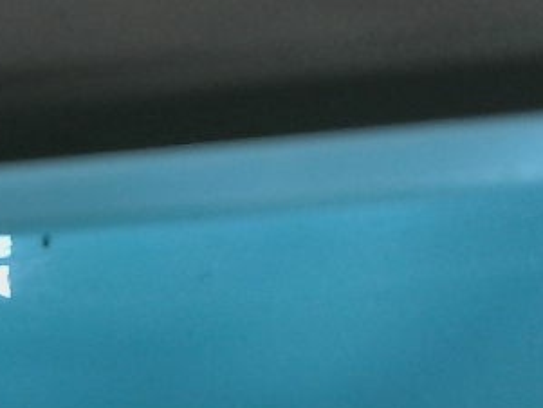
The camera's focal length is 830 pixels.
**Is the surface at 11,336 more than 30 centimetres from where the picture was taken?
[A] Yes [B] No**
B

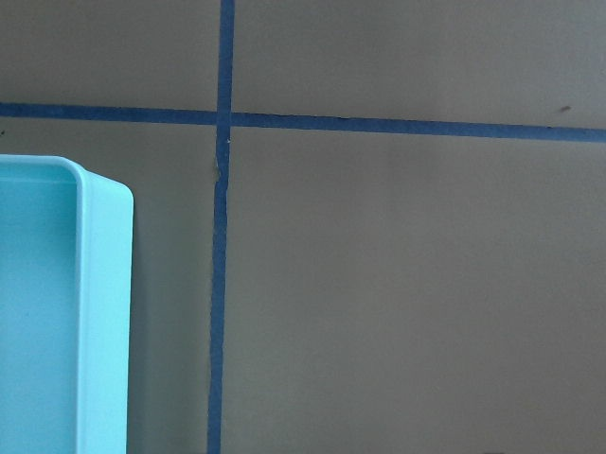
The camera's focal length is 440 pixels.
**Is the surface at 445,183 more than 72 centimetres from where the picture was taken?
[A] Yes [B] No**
B

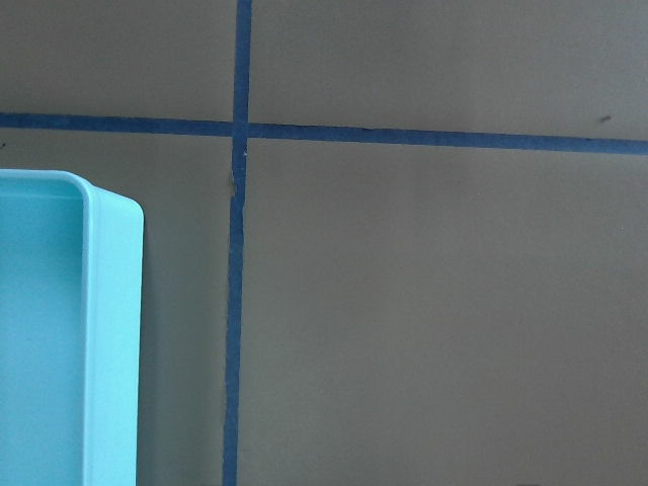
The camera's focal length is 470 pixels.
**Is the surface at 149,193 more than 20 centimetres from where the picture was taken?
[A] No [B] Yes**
B

